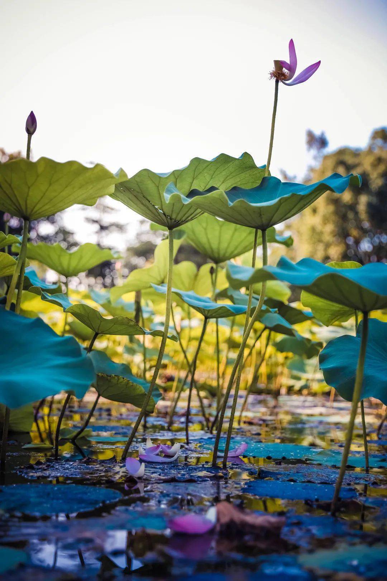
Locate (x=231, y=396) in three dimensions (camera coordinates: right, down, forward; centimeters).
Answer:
(36, 99, 430)

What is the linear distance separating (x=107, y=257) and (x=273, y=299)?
0.78 metres

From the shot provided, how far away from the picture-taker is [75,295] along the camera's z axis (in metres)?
3.27

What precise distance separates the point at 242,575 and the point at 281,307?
1.68 meters

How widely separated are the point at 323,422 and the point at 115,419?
1163mm

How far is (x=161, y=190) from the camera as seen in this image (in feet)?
3.89

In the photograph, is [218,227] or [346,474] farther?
[218,227]

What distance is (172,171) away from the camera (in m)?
1.16

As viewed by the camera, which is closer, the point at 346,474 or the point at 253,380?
the point at 346,474

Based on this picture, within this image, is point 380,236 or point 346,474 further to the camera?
point 380,236

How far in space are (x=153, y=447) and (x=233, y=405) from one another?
0.27 meters

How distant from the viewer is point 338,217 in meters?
14.7

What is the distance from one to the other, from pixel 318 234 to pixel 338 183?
14.6 meters

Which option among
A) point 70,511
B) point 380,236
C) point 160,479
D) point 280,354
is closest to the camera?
point 70,511

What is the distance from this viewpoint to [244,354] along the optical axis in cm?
555

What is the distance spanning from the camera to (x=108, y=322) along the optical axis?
1303 mm

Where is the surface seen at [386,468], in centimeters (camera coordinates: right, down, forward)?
(56, 52, 133)

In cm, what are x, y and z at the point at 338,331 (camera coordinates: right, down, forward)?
(83, 23, 261)

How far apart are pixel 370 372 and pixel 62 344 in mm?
730

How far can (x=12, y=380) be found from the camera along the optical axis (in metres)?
0.85

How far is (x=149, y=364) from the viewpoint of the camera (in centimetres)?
433

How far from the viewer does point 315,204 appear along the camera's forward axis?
15953 millimetres

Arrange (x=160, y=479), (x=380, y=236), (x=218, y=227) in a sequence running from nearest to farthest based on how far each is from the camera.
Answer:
(x=160, y=479) → (x=218, y=227) → (x=380, y=236)
